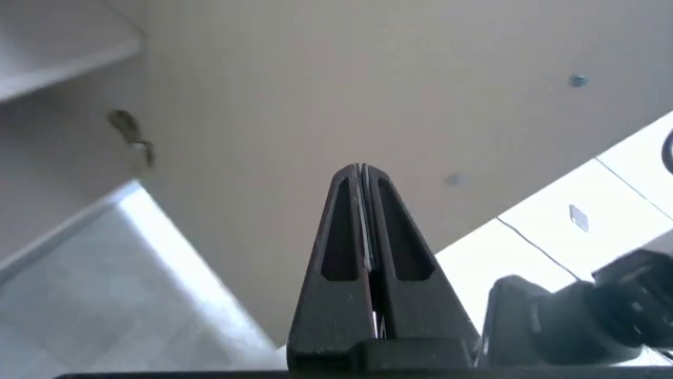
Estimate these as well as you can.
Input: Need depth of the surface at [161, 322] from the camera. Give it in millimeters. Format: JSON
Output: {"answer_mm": 566}
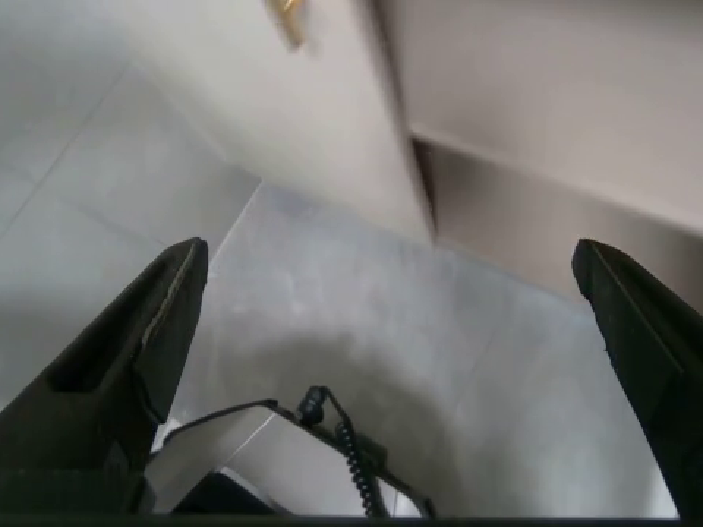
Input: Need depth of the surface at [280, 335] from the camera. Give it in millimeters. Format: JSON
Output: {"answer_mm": 844}
